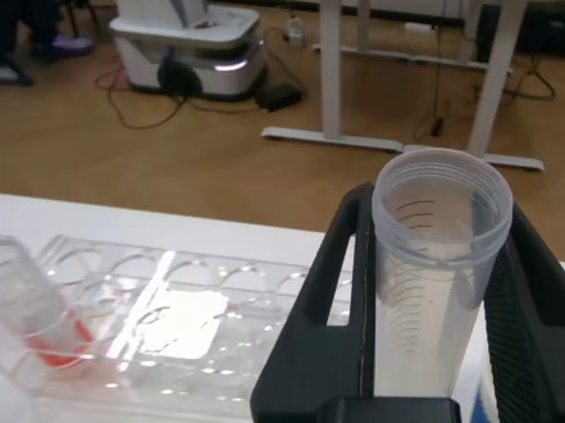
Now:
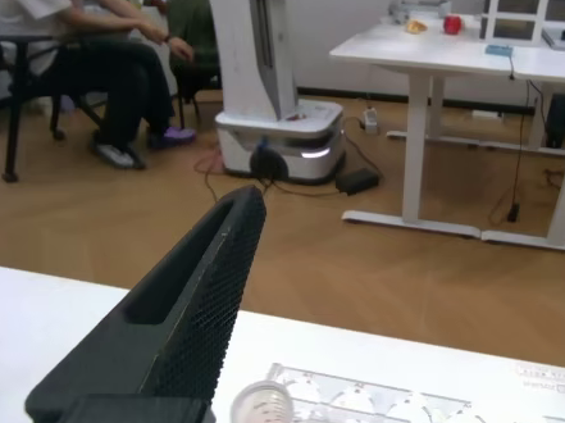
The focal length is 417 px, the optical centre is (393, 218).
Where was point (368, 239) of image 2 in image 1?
[289, 155]
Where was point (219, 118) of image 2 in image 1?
[115, 24]
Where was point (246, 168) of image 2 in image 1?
[154, 83]
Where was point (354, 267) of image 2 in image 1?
[273, 184]
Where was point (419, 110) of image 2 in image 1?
[332, 19]
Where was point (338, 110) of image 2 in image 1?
[254, 18]
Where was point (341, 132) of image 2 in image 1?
[259, 43]
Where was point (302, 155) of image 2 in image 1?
[216, 68]
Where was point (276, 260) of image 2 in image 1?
[190, 180]
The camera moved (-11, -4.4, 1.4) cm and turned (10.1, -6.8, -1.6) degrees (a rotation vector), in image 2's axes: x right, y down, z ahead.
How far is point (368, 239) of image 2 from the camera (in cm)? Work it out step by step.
In image 1: (289, 155)
Lens distortion: small
With the camera's turn undone = (289, 155) rotated by (-10.1, 6.8, 1.6) degrees = (342, 228)
Disparity in x = 342 - 368 = -26 px
Pixels from centre = 342 - 393 = -51 px
Depth = (focal length * move right - pixels from centre * move ahead) / disparity = (417 * (-11) - (-51) * 1.4) / (-26) = (-4587 - (-71.4)) / (-26) = -4515.6 / (-26) = 173.7 cm
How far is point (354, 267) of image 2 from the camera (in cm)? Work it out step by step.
In image 1: (273, 184)
Lens distortion: small
With the camera's turn undone = (273, 184) rotated by (-10.1, 6.8, 1.6) degrees = (325, 255)
Disparity in x = 325 - 354 = -29 px
Pixels from centre = 325 - 393 = -68 px
Depth = (focal length * move right - pixels from centre * move ahead) / disparity = (417 * (-11) - (-68) * 1.4) / (-29) = (-4587 - (-95.2)) / (-29) = -4491.8 / (-29) = 154.9 cm
